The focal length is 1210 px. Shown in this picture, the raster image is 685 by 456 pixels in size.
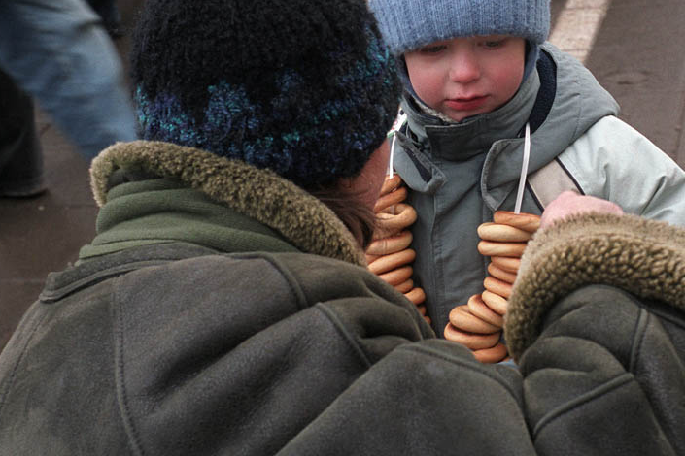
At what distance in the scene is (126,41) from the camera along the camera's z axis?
6018 millimetres

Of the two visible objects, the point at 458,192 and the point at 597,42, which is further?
the point at 597,42

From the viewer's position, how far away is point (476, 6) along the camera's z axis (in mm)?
2218

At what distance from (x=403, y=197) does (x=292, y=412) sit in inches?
48.9

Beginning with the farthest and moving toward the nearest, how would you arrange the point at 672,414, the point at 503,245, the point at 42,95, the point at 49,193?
the point at 49,193, the point at 42,95, the point at 503,245, the point at 672,414

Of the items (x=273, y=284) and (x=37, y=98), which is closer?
(x=273, y=284)

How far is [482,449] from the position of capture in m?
1.17

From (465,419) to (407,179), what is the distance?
124 cm

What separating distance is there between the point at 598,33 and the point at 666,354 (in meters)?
4.36

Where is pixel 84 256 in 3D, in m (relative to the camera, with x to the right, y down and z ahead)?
(-0.30, 0.03, 1.42)

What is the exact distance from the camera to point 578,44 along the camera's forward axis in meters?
5.28

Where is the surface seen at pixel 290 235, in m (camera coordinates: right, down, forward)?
(-0.06, 0.01, 1.40)

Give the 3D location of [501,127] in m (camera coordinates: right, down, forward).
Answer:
(0.30, -0.19, 2.26)

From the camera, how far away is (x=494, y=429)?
3.85ft

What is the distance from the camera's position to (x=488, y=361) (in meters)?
2.29

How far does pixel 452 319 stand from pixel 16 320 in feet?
6.33

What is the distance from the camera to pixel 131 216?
142cm

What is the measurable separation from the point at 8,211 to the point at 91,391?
11.3ft

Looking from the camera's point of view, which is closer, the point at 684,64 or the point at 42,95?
the point at 42,95

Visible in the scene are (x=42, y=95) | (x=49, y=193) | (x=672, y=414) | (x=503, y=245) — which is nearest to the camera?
(x=672, y=414)

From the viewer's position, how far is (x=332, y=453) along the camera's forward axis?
3.87 feet

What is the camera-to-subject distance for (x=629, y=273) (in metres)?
1.31

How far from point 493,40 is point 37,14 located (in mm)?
1659
